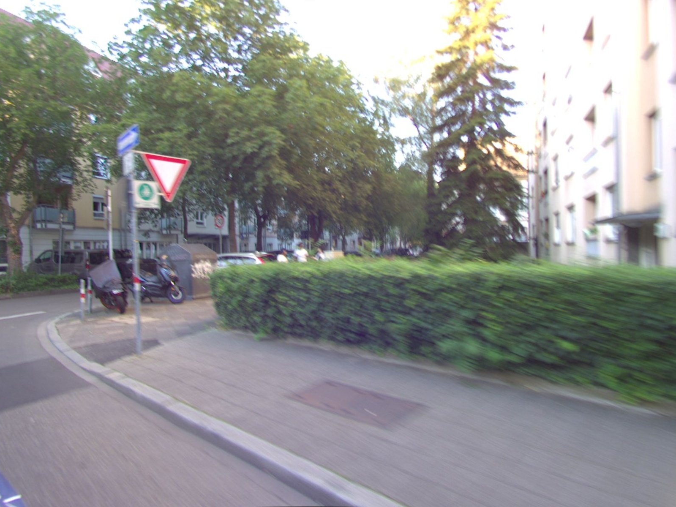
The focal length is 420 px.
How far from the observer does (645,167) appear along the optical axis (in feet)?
34.5

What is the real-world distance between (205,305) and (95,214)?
2166 cm

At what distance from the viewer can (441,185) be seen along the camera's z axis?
24.5 meters

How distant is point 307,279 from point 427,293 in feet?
6.30

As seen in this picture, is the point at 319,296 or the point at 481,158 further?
the point at 481,158

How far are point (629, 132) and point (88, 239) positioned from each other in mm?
29500

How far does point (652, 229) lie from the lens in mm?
10740

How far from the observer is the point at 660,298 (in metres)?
3.67

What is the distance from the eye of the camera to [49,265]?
21.0m

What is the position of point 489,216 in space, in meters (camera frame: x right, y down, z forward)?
(7.65, -1.80, 21.85)

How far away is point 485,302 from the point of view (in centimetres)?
459

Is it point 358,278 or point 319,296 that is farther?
point 319,296

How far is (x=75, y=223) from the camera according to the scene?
26634 mm

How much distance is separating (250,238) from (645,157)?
3940 centimetres

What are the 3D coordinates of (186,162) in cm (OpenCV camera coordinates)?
(-257, -150, 702)

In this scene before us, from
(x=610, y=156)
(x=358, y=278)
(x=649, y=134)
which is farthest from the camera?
(x=610, y=156)

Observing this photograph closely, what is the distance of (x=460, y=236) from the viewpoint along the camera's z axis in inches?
884

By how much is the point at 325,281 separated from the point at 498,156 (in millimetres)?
19035

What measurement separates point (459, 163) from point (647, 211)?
13.9 metres

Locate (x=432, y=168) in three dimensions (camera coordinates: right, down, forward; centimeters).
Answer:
(519, -460, 2380)

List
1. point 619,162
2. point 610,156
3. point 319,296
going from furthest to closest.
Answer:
1. point 610,156
2. point 619,162
3. point 319,296

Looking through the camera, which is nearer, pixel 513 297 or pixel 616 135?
pixel 513 297

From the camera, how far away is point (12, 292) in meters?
17.2
